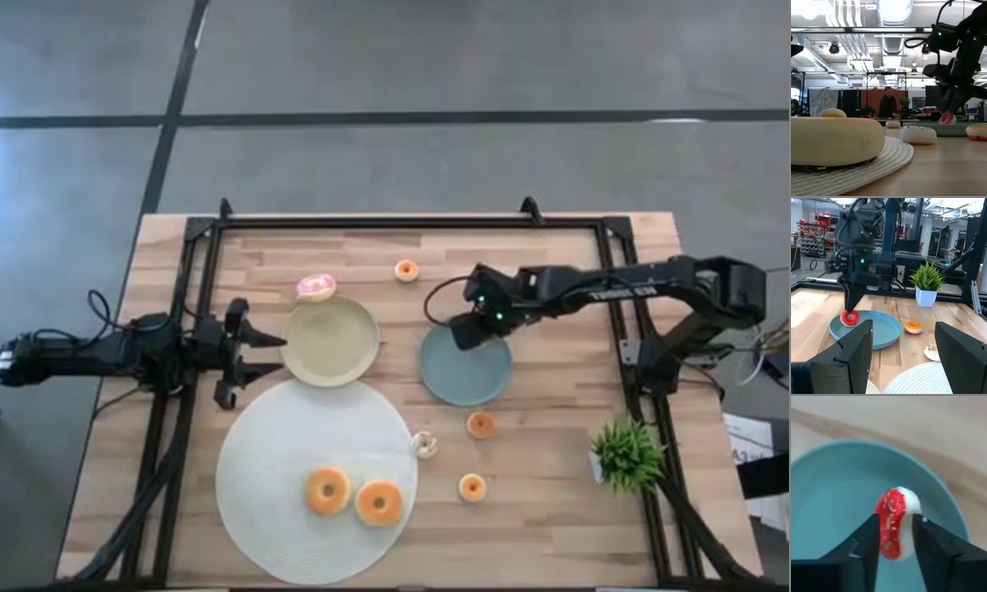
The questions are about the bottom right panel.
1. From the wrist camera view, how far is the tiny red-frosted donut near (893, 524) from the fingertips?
approx 7 millimetres
